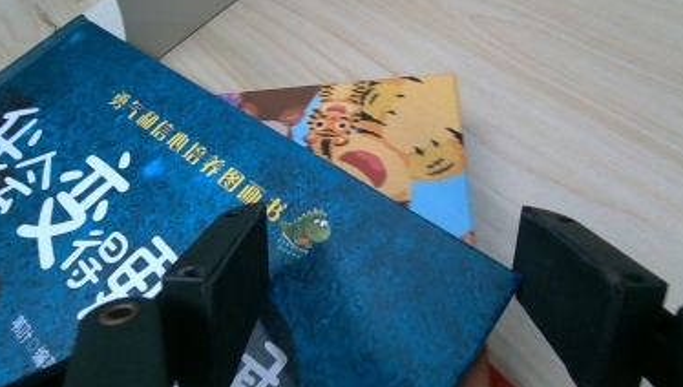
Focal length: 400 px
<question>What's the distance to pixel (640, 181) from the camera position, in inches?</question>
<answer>5.4 in</answer>
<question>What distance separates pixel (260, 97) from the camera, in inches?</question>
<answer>6.0 in</answer>
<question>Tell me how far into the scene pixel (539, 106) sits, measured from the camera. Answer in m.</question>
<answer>0.159 m</answer>
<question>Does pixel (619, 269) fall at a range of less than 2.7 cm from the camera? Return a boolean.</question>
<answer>false</answer>
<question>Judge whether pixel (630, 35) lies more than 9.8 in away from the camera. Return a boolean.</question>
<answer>false</answer>
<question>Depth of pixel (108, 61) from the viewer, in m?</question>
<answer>0.173 m</answer>
